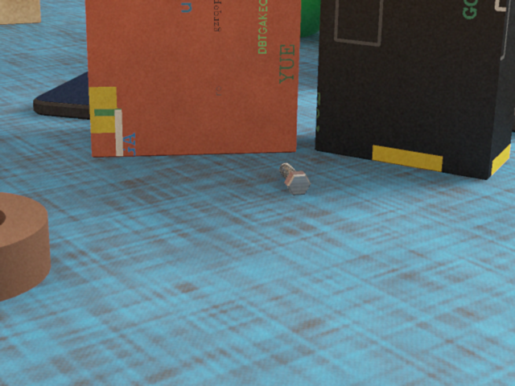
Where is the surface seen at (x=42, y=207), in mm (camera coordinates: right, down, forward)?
(-77, 5, 339)

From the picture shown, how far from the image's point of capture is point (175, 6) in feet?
1.43

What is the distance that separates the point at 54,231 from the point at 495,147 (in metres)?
0.20

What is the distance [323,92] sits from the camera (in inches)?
18.14

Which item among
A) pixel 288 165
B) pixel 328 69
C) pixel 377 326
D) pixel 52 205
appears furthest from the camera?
pixel 328 69

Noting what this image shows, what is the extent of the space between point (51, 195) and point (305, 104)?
19.9 centimetres

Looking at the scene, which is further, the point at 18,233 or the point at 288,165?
the point at 288,165

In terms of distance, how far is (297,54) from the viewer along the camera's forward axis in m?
0.45

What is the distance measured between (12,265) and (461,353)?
14.6 centimetres

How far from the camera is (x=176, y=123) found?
0.46 meters

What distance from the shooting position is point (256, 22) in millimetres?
444

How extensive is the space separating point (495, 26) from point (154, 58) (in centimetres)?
15.5

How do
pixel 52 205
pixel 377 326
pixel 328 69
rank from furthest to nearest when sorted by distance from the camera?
pixel 328 69
pixel 52 205
pixel 377 326

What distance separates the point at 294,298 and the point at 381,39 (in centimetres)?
16.8

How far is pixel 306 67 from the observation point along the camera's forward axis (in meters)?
0.65

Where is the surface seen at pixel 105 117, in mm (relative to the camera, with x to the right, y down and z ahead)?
(-72, -36, 450)

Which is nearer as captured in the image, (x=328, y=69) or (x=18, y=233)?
(x=18, y=233)

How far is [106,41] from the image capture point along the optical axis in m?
0.44

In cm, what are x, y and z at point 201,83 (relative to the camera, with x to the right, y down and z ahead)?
(-2.7, -5.2, 45.1)

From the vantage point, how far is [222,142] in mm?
462

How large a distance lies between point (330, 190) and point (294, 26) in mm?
84

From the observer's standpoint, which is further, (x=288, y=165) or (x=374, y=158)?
(x=374, y=158)

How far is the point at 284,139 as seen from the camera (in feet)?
1.53
